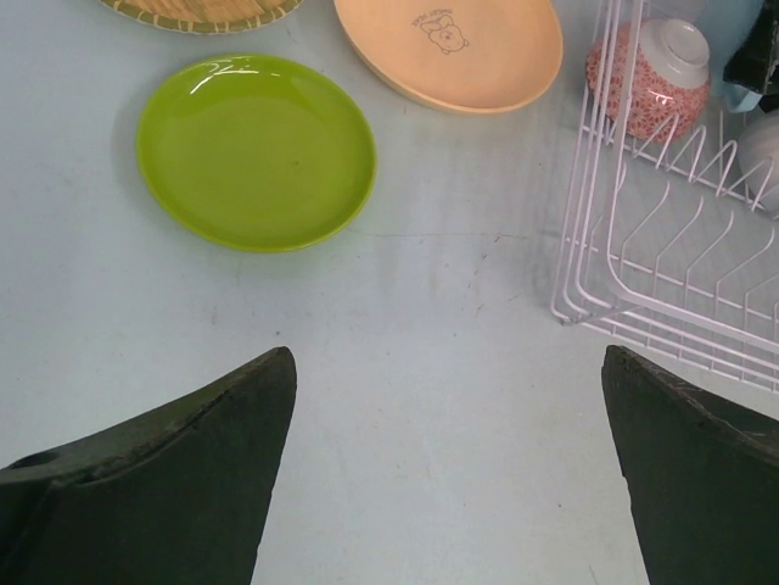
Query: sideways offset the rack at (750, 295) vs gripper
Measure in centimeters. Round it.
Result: 27 to the right
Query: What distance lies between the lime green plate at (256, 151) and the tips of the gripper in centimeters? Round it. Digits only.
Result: 27
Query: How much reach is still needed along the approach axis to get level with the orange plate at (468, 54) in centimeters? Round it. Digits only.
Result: 36
